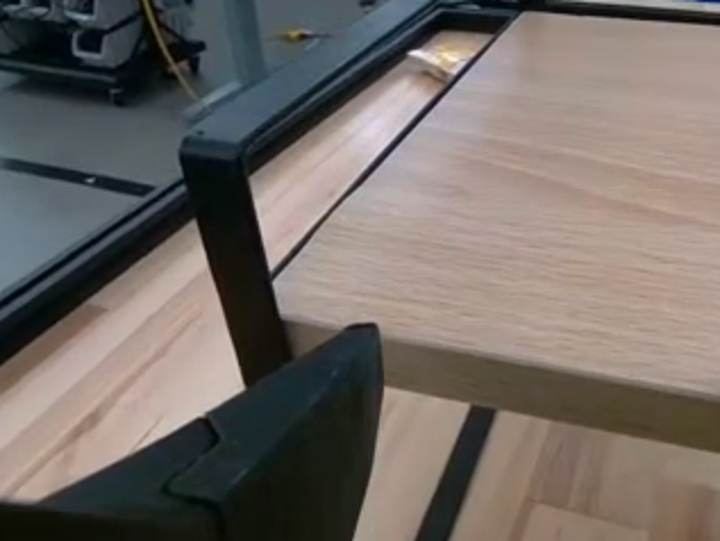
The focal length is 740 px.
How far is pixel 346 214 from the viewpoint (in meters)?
0.17

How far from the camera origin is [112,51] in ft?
9.72

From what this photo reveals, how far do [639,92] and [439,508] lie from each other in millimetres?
164

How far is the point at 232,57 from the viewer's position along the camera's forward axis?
3275 millimetres

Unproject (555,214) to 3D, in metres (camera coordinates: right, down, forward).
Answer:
(0.043, -0.012, 0.159)

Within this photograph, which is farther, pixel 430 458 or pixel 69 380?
pixel 69 380

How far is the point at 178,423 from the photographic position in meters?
0.33

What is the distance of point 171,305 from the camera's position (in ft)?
1.32

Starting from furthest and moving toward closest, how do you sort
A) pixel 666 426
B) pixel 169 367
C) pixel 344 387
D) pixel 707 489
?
pixel 169 367 > pixel 707 489 > pixel 666 426 > pixel 344 387

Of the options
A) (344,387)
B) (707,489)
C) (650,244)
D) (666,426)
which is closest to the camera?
(344,387)

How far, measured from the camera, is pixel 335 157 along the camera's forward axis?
1.736 feet

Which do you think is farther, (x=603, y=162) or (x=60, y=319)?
(x=60, y=319)

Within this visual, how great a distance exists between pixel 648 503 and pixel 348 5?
12.068 ft

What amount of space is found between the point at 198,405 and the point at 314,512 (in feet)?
0.87

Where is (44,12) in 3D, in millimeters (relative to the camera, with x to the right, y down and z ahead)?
(-1149, -961, 2930)

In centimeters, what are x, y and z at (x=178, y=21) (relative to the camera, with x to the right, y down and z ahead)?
(-76.5, -107.6, 331.0)

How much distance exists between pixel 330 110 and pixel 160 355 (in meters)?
0.30

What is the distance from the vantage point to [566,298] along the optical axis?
0.435 ft

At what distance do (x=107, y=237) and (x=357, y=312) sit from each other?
13.04 inches

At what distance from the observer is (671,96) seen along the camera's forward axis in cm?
20.6

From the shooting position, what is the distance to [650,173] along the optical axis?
169 mm

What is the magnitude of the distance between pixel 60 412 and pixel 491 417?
0.19 metres

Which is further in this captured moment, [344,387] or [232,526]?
[344,387]
